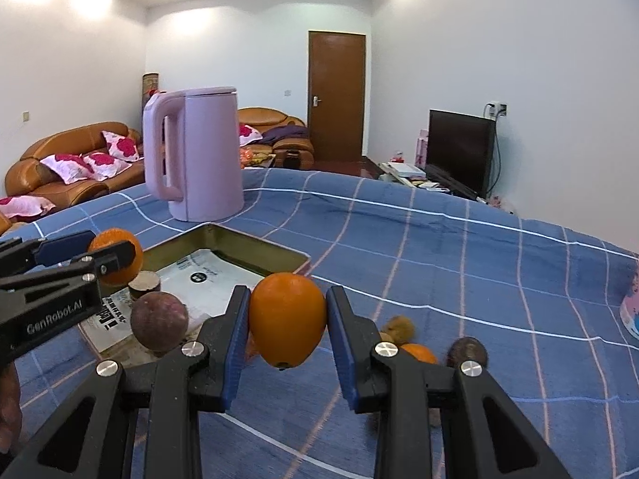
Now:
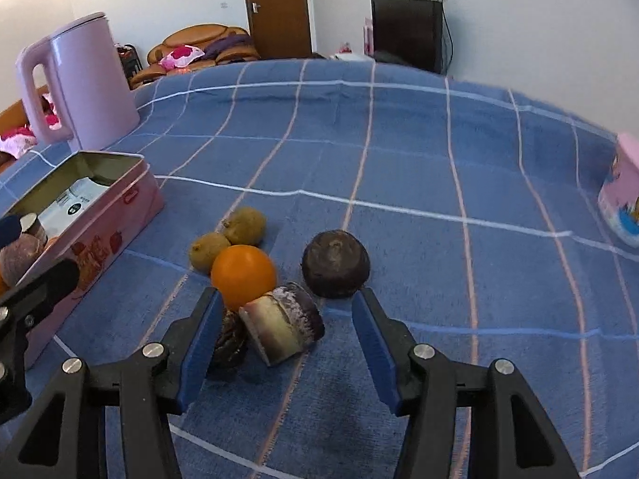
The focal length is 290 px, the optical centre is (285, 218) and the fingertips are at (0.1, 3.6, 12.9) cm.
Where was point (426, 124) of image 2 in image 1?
[503, 256]
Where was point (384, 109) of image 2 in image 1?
[474, 242]
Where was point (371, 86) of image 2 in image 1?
[466, 221]
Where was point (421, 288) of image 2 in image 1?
[512, 375]
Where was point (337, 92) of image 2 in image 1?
[439, 223]
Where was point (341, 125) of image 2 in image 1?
[442, 252]
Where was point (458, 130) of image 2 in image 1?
[525, 262]
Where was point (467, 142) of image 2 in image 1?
[530, 272]
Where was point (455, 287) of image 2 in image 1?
[531, 374]
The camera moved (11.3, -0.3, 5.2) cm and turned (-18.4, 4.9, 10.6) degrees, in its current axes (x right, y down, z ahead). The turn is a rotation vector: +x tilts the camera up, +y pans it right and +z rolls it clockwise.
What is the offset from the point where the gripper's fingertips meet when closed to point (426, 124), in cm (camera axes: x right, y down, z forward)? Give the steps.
In image 1: (503, 256)
Lens distortion: too large to triangulate
Estimated depth ≈ 27.4 cm
Right of the camera ≈ 15.1 cm
Down from the camera ≈ -10.1 cm
From the fingertips = (right, down, depth) − fingertips = (15.1, -10.1, 27.4) − (0.1, 3.6, 12.9) = (15.0, -13.7, 14.5) cm
Between the fingers? no
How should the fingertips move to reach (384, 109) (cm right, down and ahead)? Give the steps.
In image 1: (474, 242)
Lens distortion: too large to triangulate
Estimated depth ≈ 29.1 cm
Right of the camera ≈ 10.9 cm
Down from the camera ≈ -12.0 cm
From the fingertips = (right, down, depth) − fingertips = (10.9, -12.0, 29.1) − (0.1, 3.6, 12.9) = (10.8, -15.6, 16.2) cm
Between the fingers? no
